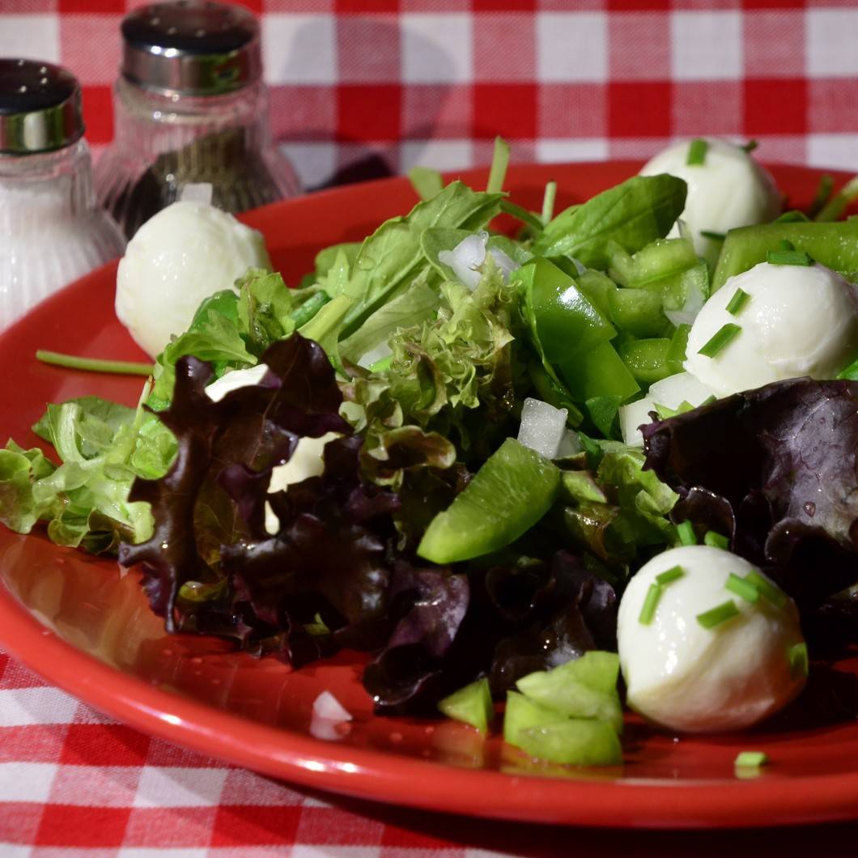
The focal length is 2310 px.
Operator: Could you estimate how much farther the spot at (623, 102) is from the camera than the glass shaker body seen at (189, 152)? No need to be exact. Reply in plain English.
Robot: by 97 mm
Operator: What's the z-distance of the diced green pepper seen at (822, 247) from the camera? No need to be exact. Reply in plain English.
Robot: I'd say 449 mm.
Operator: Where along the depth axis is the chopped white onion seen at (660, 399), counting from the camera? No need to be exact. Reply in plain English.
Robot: Approximately 423 mm.
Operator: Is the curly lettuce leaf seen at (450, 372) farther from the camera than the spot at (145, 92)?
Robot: no
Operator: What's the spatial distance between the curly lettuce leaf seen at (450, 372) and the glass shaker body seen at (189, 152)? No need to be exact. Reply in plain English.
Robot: 175 mm
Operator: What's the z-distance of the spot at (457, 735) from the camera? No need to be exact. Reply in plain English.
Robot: Close to 377 mm.
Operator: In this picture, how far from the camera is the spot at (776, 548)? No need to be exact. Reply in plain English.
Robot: The camera is 396 mm from the spot at (776, 548).
